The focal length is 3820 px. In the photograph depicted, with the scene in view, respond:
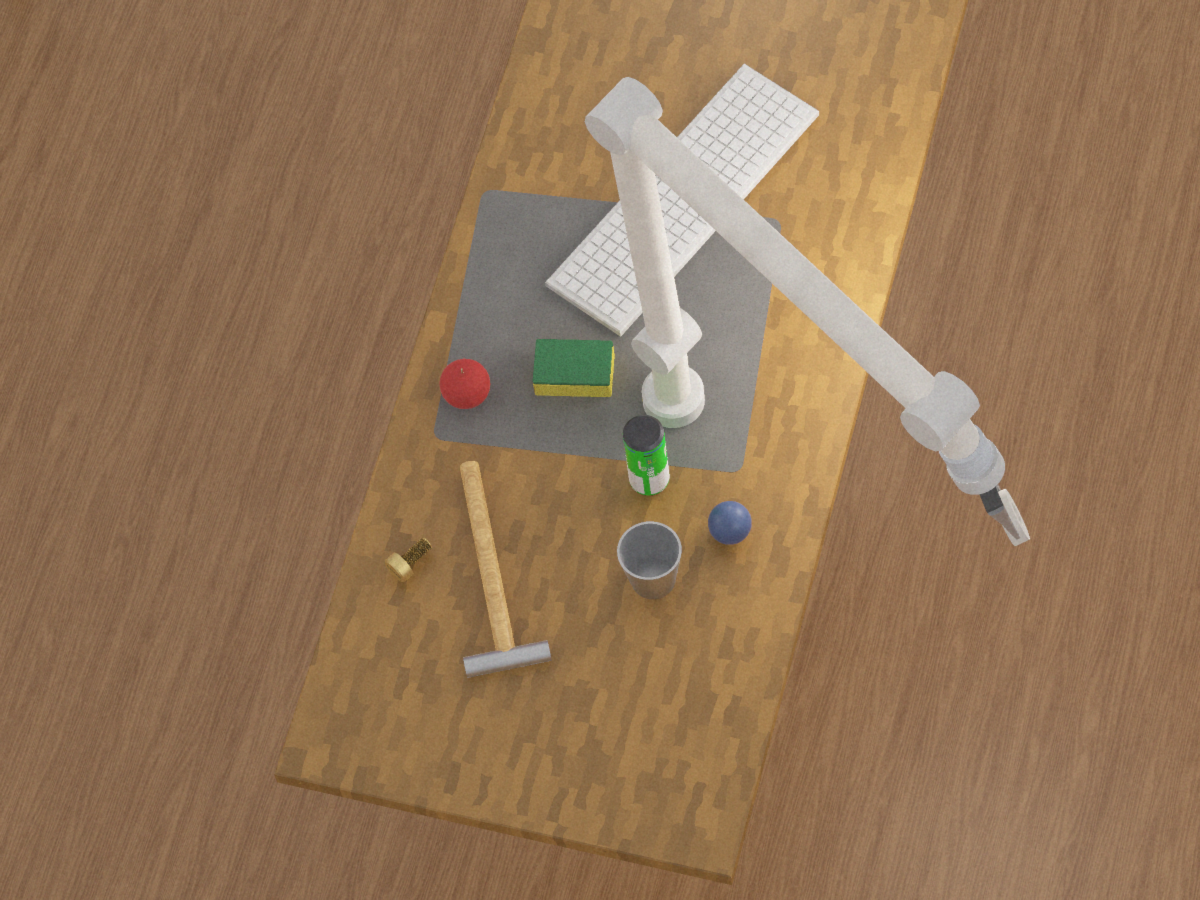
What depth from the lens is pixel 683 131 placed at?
522.7 cm

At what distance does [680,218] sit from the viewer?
5.16 m

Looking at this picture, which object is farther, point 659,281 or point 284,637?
point 284,637

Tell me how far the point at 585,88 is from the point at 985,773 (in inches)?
48.24

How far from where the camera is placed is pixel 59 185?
248.17 inches

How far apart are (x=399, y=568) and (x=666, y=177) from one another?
0.76m

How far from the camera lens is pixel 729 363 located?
5.07 metres

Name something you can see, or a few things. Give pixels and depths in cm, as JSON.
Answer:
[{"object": "hammer", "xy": [493, 590], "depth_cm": 491.6}, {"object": "can", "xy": [646, 455], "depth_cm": 488.5}]

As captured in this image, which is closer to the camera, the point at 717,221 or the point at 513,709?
the point at 717,221

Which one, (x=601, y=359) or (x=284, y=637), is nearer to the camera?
(x=601, y=359)

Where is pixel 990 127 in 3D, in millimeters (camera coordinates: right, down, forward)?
(637, -526, 6226)

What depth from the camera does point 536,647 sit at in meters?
4.87

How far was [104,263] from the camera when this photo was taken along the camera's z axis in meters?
6.23

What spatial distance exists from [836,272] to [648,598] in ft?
1.77

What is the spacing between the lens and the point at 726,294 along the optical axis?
5121 millimetres

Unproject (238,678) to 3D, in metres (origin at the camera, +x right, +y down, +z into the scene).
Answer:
(-0.556, 0.351, 5.869)

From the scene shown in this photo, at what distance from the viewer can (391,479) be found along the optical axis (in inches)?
198.01

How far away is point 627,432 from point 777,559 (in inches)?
10.21
